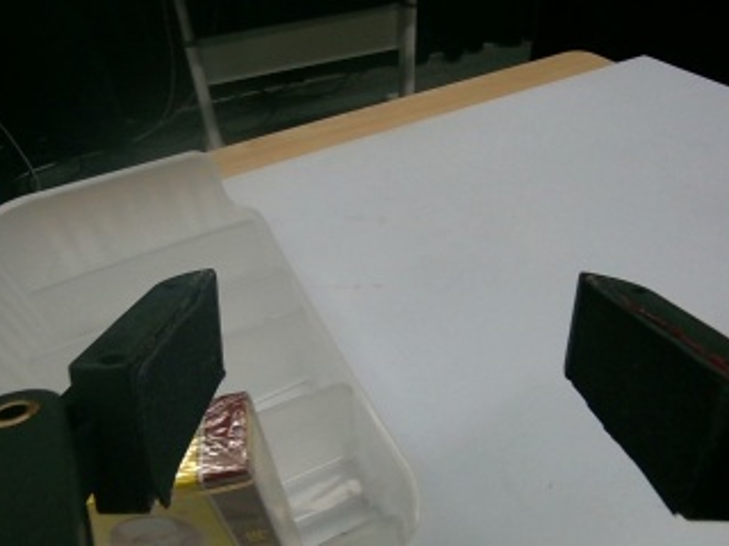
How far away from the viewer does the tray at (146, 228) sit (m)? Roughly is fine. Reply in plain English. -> I'd estimate 0.29 m.
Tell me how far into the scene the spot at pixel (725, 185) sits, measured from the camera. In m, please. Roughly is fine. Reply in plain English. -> That's 0.40 m.
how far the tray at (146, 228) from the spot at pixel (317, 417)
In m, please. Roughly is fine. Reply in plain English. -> Roughly 0.16 m.
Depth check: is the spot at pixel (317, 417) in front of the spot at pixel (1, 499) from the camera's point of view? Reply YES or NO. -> NO.
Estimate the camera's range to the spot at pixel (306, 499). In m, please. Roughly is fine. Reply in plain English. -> I'd estimate 0.23 m.
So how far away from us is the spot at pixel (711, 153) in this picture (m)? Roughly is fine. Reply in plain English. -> Maybe 0.43 m.
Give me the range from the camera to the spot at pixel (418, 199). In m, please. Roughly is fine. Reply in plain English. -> I'd say 0.40 m.
